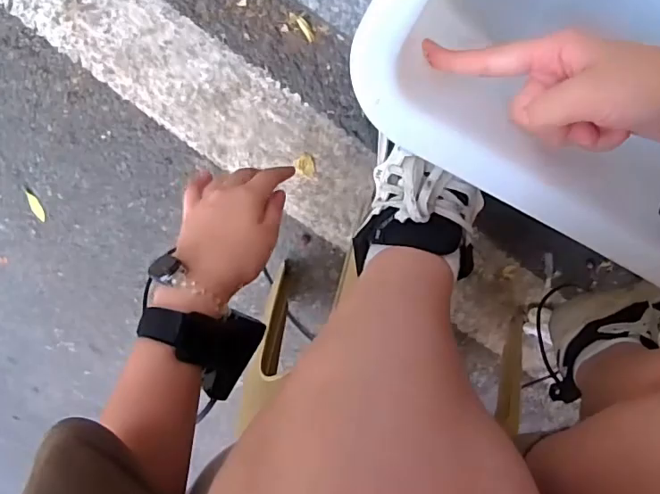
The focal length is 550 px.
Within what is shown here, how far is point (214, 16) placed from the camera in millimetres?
584

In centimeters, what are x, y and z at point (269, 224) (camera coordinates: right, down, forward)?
(-4.8, -1.7, 43.0)

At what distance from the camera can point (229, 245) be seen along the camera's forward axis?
15.59 inches

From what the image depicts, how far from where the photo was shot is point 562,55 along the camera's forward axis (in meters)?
0.243

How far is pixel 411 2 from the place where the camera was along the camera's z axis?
22.3cm

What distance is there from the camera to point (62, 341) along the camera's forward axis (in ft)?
3.538

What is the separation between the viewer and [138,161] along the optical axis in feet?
2.413

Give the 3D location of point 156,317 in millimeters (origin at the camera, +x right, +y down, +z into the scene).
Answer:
(-121, 50, 365)

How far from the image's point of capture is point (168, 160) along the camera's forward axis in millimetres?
727

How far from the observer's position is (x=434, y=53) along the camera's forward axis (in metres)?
0.284

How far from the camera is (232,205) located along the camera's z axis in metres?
0.421

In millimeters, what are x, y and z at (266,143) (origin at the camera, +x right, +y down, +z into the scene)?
(-80, -128, 673)

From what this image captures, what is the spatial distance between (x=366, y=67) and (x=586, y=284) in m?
0.586
